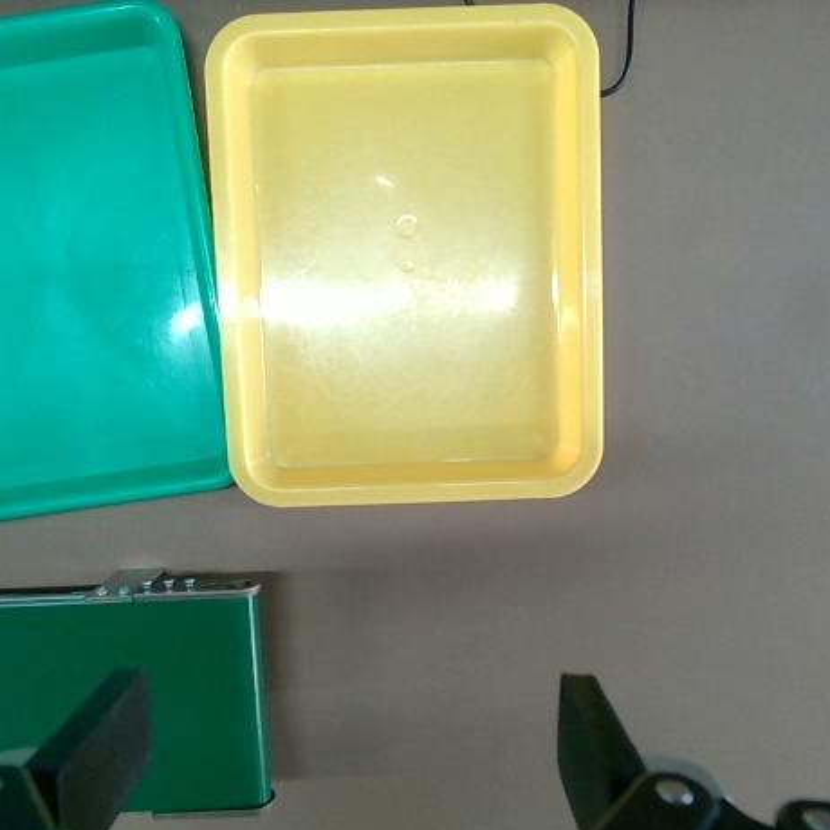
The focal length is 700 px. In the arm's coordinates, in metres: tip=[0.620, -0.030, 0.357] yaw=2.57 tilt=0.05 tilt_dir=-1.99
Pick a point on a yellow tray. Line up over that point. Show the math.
Yellow tray: pixel (405, 154)
Spot straight below the gripper: (390, 486)
Offset right in the image ≈ 0.013 m
Offset up in the image ≈ 0.237 m
Image right, in the arm's axes = (cos(yaw), sin(yaw)) = (cos(2.57), sin(2.57)) = (-0.841, 0.541)
Image up, in the arm's axes = (-sin(yaw), cos(yaw)) = (-0.541, -0.841)
Move = offset right * image right + offset up * image up = 0.013 * (-0.841, 0.541) + 0.237 * (-0.541, -0.841) = (-0.139, -0.192) m
Target = tip + move = (0.620, -0.030) + (-0.139, -0.192) = (0.481, -0.222) m
Length of the move = sqrt((-0.139)^2 + (-0.192)^2) = 0.237 m
Lined up before the move (within 0.02 m)? 0.237 >= 0.02, so no
